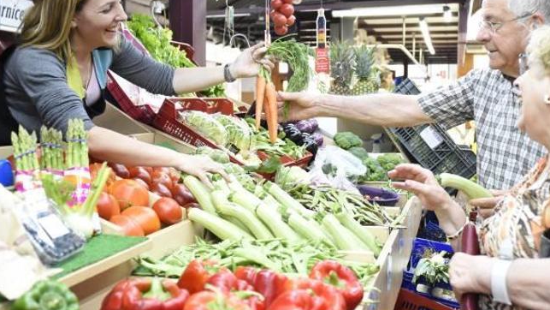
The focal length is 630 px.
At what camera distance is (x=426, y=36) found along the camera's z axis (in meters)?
16.5

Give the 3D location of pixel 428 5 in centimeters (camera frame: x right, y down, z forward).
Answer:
(256, -250, 1033)

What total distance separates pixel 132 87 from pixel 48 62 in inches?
50.0

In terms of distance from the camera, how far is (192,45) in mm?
6765

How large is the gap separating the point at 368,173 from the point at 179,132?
179cm

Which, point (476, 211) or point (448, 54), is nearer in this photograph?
point (476, 211)

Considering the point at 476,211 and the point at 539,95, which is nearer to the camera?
the point at 539,95

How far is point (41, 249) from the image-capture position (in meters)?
1.57

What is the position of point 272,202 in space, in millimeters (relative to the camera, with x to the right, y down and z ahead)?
(-11, 226, 2984)

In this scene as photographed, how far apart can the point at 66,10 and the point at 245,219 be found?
3.96 feet

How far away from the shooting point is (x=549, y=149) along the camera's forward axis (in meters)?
1.87

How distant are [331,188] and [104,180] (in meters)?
1.76

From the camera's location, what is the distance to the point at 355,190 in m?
3.85

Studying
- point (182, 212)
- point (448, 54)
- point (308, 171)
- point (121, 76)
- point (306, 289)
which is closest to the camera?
point (306, 289)

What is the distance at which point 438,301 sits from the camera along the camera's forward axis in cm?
345

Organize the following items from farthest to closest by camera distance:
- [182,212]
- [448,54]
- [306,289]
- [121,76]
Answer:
[448,54] > [121,76] > [182,212] > [306,289]

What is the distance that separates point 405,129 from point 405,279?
6.98 feet

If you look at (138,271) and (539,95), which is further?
(138,271)

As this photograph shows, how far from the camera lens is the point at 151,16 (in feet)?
18.9

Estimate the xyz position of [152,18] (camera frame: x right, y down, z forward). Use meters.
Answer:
(-1.10, -1.23, 5.68)

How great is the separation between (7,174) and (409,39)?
20.4 m

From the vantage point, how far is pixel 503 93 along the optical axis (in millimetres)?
2983

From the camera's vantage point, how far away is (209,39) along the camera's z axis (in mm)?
13912
